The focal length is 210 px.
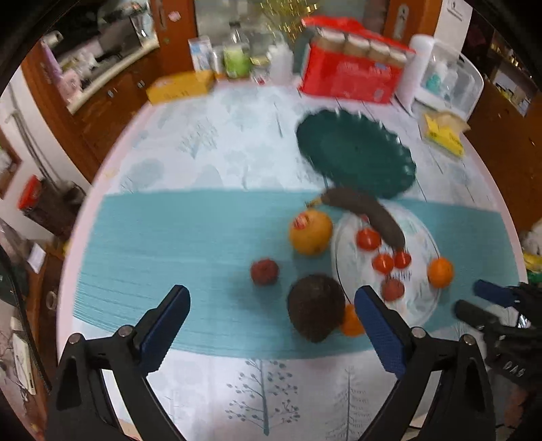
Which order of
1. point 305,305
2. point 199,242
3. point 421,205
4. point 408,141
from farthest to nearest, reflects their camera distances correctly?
1. point 408,141
2. point 421,205
3. point 199,242
4. point 305,305

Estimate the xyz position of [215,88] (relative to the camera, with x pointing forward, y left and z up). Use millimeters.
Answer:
(482, 156, 403)

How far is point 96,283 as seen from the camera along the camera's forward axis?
22.9 cm

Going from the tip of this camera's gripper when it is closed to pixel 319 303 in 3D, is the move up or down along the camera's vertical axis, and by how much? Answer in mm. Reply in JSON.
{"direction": "down", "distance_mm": 34}

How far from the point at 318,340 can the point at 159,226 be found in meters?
0.257

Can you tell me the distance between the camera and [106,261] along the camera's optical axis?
246 millimetres

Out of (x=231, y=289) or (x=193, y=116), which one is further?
(x=193, y=116)

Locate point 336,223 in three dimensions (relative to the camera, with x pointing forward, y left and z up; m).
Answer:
(0.286, -0.095, 0.010)

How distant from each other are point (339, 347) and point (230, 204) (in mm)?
240

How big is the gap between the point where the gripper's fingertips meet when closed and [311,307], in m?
0.075

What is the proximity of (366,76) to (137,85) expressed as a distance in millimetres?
1775

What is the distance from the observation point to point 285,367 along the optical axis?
0.198 metres

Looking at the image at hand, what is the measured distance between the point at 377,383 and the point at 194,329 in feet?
0.784

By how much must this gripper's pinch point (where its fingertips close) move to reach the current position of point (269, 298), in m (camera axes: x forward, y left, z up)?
(0.106, 0.000, -0.046)

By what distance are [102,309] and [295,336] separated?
0.892 ft

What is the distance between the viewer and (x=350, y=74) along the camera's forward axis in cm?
38.1

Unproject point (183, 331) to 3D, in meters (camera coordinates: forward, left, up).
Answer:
(0.213, 0.104, -0.121)

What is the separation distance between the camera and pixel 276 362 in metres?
0.201

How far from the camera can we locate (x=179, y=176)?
1.049 feet

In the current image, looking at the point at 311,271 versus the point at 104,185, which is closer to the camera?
the point at 311,271

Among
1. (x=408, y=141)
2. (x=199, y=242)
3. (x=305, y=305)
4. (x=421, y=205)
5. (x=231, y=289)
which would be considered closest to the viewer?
(x=305, y=305)

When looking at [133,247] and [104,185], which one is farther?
[104,185]

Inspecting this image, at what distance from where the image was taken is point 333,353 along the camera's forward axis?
20.5 cm

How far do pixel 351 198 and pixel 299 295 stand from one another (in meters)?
0.158

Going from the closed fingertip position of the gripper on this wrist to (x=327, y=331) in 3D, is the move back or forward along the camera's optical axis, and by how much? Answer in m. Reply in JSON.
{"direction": "forward", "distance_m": 0.053}

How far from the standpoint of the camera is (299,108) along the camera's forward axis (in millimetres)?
427

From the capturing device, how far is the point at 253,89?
0.474 meters
